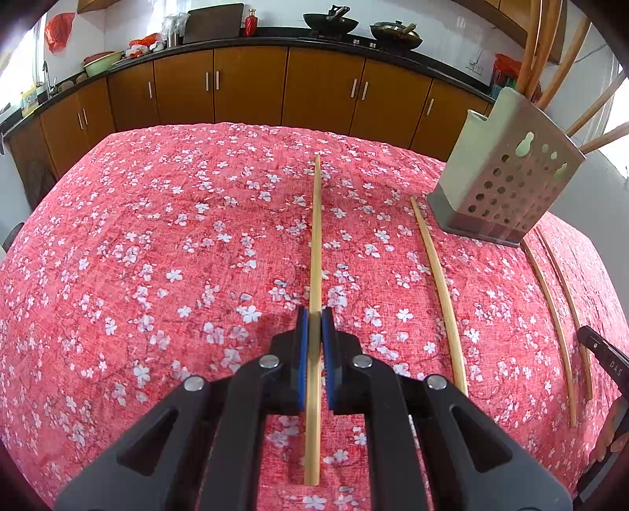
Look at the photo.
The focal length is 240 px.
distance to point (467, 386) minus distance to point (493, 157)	-2.9 centimetres
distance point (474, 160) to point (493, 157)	1.9 centimetres
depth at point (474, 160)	15.3 centimetres
